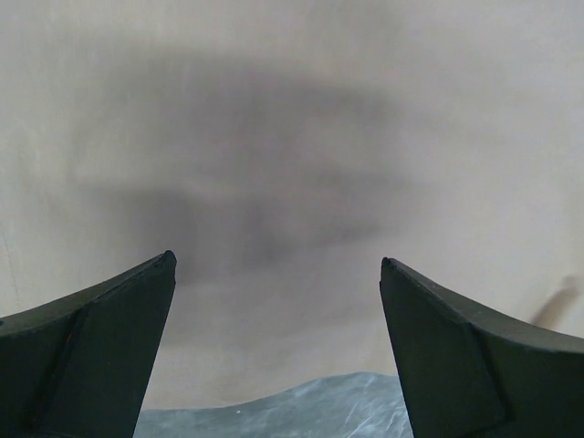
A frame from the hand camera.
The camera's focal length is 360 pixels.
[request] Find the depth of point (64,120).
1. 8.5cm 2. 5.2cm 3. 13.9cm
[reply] 3
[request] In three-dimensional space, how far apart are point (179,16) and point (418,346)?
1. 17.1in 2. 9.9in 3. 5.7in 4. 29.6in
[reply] 3
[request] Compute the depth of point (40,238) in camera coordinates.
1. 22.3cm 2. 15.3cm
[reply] 2
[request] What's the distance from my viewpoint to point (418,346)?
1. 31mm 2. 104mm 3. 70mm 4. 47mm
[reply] 2
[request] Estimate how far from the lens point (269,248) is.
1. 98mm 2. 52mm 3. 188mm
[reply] 3
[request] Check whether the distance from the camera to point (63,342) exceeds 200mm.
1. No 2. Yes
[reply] 1
